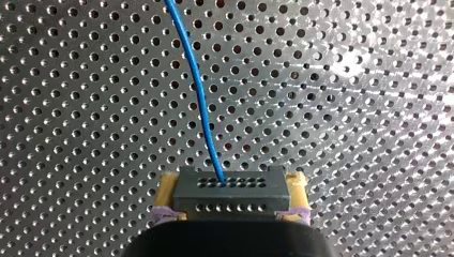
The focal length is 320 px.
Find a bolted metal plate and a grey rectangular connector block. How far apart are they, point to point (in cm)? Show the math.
Bolted metal plate: at (327, 71), depth ≈ 32.3 cm
Grey rectangular connector block: at (253, 195), depth ≈ 11.4 cm
Offset in the image plane ≈ 12.5 cm
Depth offset = 32.3 − 11.4 = 20.9 cm
Distance = √(offset in the image plane² + depth offset²) = √(12.5² + 20.9²) = 24.4 cm
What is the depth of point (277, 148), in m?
0.344
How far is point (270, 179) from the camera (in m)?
0.121
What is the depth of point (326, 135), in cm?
34.4
